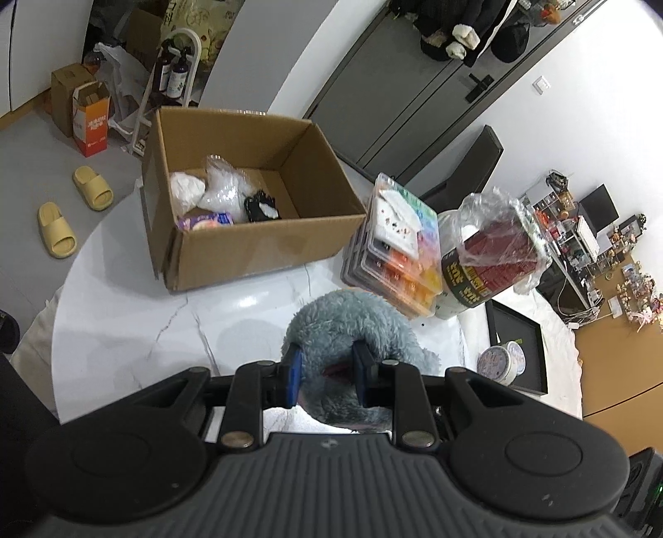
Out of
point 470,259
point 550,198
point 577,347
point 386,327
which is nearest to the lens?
point 386,327

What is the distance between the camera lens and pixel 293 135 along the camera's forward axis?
361 mm

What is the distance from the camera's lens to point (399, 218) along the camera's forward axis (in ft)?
1.36

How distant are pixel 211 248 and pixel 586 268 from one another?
2225 millimetres

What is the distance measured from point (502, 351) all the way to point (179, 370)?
0.93 meters

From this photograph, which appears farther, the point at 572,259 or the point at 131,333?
the point at 572,259

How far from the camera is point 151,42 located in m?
0.92

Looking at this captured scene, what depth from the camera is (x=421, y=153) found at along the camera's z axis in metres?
1.72

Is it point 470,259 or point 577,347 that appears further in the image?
point 577,347

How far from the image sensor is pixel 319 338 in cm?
14.0

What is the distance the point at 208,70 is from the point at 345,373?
1044 millimetres

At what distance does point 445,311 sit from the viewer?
46.0 centimetres

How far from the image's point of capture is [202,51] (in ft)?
2.35

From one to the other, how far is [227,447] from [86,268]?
0.27 metres

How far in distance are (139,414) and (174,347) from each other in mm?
206

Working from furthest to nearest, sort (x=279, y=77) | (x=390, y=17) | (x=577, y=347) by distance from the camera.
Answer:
(x=577, y=347) → (x=390, y=17) → (x=279, y=77)

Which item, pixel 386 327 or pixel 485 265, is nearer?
pixel 386 327

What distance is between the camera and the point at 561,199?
1452 mm

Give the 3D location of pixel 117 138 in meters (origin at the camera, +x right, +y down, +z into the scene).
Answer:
(-0.938, -0.615, 1.023)

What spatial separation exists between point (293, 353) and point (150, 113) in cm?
125.6

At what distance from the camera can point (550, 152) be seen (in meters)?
1.39

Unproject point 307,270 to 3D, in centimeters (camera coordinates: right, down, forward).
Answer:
(-2.6, -0.8, 37.3)

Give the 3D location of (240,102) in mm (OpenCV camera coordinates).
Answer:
(-283, -561, 846)
